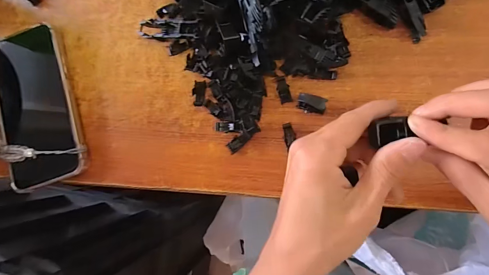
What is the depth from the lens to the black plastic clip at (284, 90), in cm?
28.3
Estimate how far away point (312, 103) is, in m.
0.266
